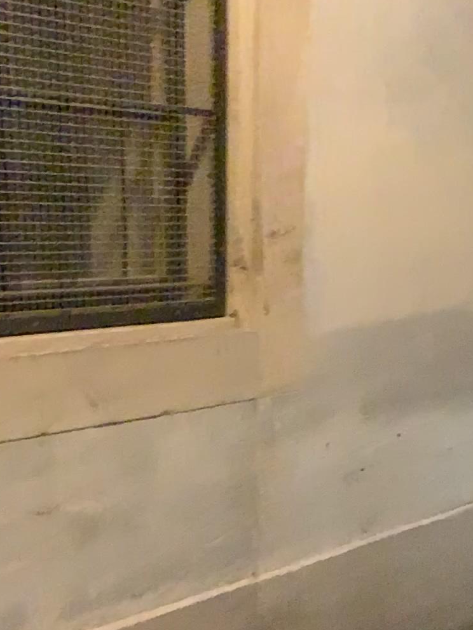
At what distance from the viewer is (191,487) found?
7.22ft

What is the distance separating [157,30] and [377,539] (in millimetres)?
1418

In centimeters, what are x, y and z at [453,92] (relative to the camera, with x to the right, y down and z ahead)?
(58, -59, 280)

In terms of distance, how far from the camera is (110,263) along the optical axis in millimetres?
2129

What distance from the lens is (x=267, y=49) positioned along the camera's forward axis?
228 centimetres

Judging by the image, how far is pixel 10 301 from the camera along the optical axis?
1.96 metres

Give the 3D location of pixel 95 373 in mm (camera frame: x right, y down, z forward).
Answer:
(-277, 115, 1981)

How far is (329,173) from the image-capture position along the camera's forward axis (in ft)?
8.03

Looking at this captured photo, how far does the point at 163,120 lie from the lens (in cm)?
222

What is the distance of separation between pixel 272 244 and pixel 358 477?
70 cm

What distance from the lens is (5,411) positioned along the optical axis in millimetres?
1836

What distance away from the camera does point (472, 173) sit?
291 cm

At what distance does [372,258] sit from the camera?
2.60 meters

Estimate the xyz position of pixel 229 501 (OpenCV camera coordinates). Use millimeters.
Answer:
(-16, 428, 2289)
